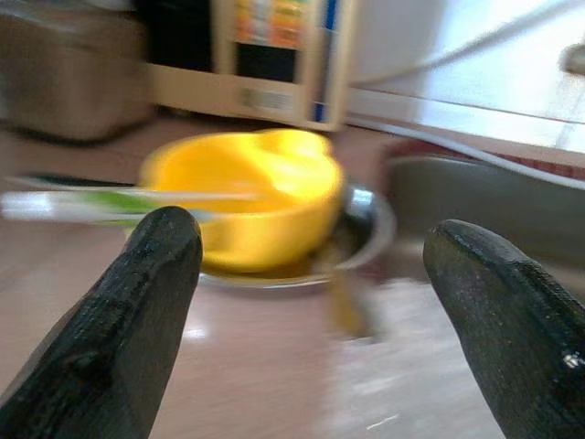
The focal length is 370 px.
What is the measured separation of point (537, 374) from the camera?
0.062 metres

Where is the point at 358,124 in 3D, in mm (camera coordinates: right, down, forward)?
(82, -122, 477)

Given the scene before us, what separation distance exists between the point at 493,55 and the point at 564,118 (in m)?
0.127

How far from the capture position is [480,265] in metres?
0.078

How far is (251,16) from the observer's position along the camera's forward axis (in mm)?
345

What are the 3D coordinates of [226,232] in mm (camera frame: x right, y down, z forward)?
(-33, 7, 176)

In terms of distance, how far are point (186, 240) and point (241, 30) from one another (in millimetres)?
328

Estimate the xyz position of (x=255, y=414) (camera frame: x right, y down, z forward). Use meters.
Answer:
(-0.017, 0.082, 0.153)

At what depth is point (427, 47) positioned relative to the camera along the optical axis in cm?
46.7

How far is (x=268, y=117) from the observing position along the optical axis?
0.392 metres

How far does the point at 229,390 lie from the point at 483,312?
0.124 m

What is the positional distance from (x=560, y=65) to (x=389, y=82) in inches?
7.95

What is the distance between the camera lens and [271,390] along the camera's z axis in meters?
0.162

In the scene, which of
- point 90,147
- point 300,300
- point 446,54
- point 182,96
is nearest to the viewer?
point 300,300

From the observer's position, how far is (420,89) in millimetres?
494

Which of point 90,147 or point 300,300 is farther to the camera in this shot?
point 90,147

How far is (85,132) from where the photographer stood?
0.335 meters

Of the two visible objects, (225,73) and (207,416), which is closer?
(207,416)

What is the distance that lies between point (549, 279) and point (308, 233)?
14.1 centimetres

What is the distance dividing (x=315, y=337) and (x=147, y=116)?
329 millimetres

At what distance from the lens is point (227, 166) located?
0.262 meters

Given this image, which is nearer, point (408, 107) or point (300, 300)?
point (300, 300)

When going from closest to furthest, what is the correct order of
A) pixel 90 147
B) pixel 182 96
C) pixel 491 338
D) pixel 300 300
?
pixel 491 338
pixel 300 300
pixel 90 147
pixel 182 96
